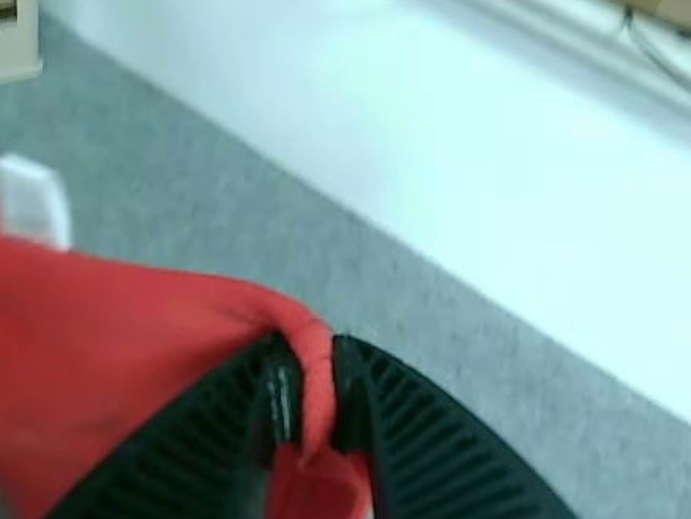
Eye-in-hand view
> How much distance separates the camera from the spot at (677, 357)?
Roughly 0.566 m.
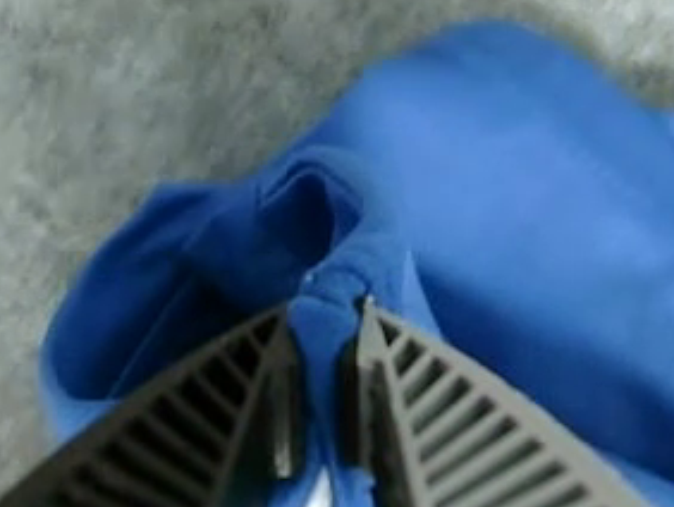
> How much distance separates the camera from the spot at (574, 37)?
Roughly 0.208 m.
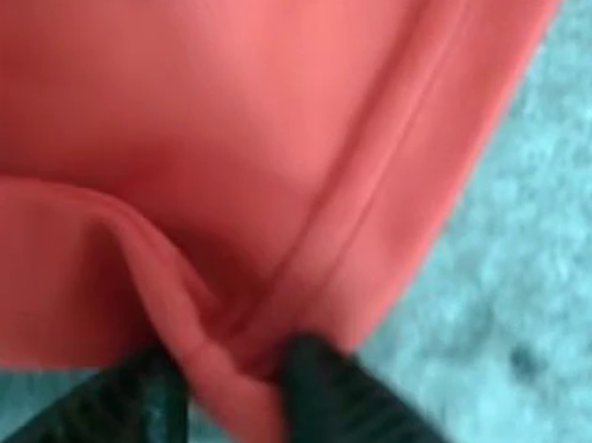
> How much distance separates the camera from the spot at (425, 2)?
Roughly 0.121 m.
